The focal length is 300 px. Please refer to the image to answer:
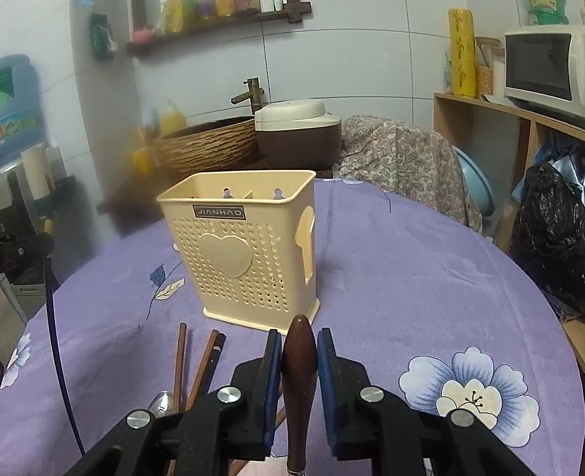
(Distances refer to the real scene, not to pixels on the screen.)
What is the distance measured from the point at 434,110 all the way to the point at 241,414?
1.349 metres

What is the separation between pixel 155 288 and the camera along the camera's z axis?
1.292ft

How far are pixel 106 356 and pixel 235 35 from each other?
3.926 feet

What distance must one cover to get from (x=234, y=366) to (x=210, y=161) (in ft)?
2.287

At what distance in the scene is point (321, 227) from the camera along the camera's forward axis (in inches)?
18.97

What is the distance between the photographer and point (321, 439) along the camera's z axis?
0.196 m

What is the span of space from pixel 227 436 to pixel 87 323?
398 mm

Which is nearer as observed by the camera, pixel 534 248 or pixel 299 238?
pixel 299 238

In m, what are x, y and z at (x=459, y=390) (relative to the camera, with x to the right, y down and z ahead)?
(0.149, 0.133, 0.209)

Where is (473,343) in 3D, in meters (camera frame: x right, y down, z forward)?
(0.186, 0.104, 0.249)

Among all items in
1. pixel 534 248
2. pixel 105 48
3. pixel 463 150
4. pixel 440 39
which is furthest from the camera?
pixel 463 150

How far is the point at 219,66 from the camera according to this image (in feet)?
3.477

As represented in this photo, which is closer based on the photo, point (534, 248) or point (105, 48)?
point (534, 248)

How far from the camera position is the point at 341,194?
570 mm

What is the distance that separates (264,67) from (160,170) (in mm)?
588

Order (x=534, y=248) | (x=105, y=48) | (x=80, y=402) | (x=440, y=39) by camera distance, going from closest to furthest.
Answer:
(x=80, y=402) < (x=534, y=248) < (x=105, y=48) < (x=440, y=39)

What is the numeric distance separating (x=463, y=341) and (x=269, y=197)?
9.78 inches

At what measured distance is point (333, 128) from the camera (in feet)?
2.427

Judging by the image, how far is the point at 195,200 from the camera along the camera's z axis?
24.4 centimetres

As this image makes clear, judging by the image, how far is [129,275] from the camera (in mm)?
433

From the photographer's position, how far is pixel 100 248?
1.024 meters

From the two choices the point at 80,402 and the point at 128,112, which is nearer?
the point at 80,402

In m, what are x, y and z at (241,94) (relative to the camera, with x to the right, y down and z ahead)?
(-0.189, -0.539, 1.010)
